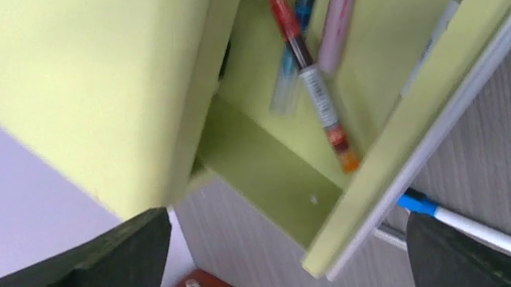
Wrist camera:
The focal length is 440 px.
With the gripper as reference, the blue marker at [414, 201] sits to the right.
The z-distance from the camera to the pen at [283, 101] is 25.2 cm.
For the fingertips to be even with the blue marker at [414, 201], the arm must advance 10.1 cm.
